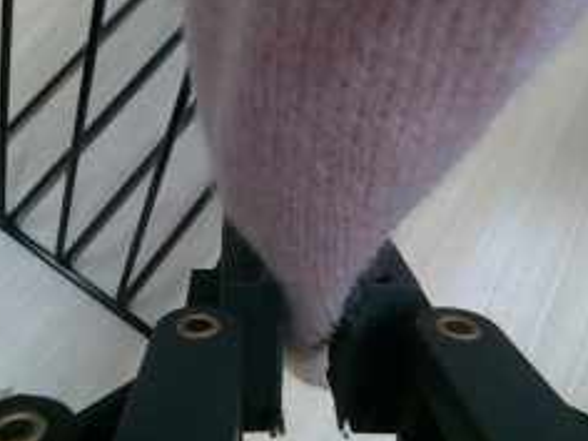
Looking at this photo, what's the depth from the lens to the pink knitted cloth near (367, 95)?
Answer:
Estimated at 6.0 centimeters.
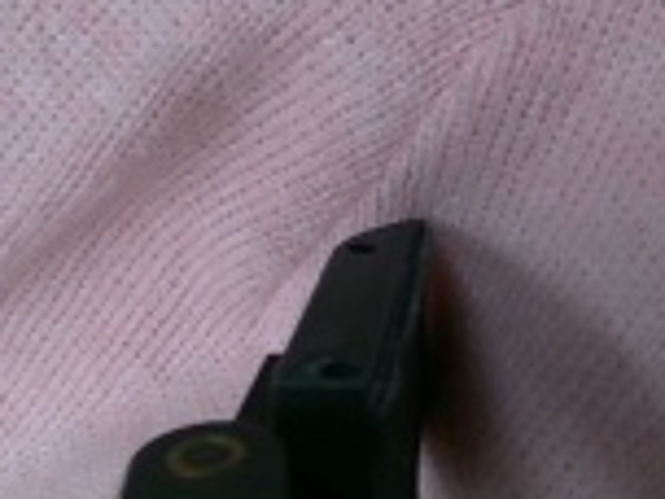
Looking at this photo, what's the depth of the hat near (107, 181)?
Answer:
Estimated at 12.3 centimeters.
